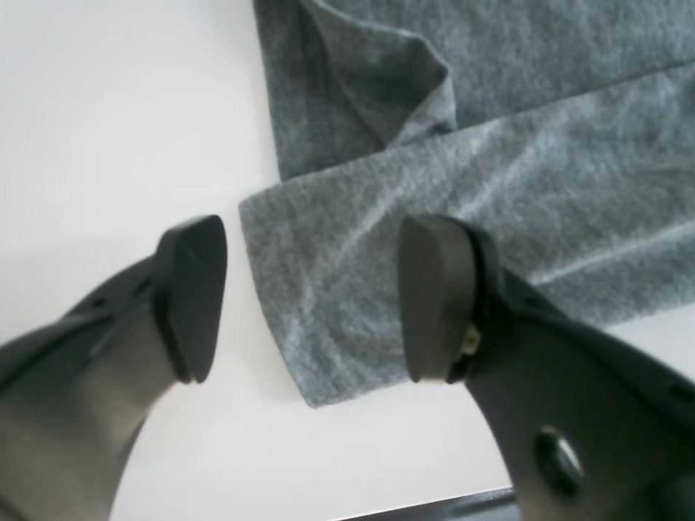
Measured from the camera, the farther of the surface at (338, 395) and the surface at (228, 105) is the surface at (338, 395).
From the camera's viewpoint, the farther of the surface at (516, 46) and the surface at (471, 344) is the surface at (516, 46).
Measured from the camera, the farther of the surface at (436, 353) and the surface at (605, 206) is the surface at (605, 206).
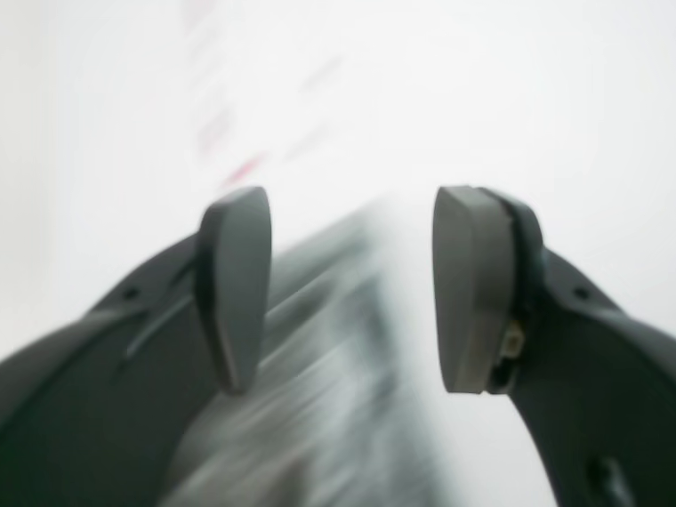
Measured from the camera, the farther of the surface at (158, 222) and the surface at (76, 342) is the surface at (158, 222).
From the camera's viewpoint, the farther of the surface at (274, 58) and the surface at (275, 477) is the surface at (274, 58).
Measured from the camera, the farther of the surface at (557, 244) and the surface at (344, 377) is the surface at (344, 377).
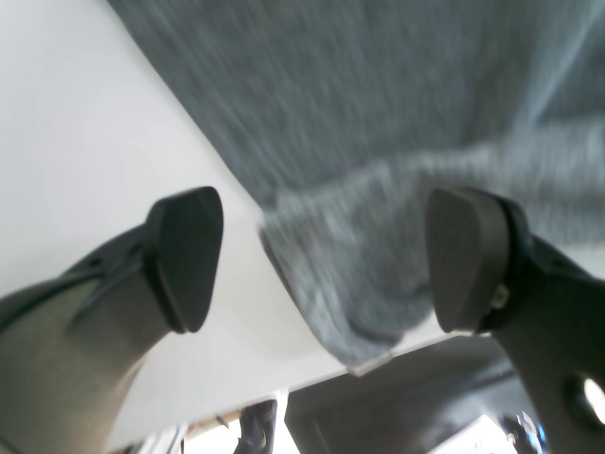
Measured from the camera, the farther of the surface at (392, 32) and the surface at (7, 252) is the surface at (7, 252).
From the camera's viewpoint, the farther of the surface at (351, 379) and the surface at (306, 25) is the surface at (351, 379).
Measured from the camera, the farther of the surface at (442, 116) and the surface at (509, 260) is the surface at (442, 116).
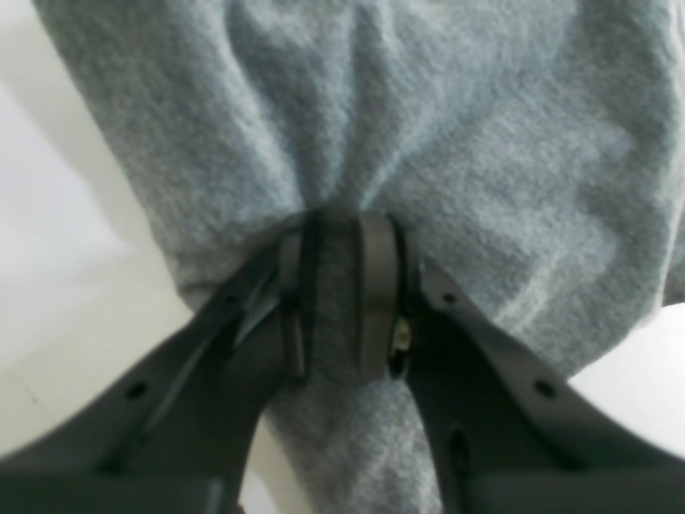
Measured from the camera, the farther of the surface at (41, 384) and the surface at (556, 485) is the surface at (41, 384).
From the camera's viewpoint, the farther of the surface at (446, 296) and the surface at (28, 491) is the surface at (446, 296).
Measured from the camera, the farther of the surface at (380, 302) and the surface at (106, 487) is the surface at (380, 302).
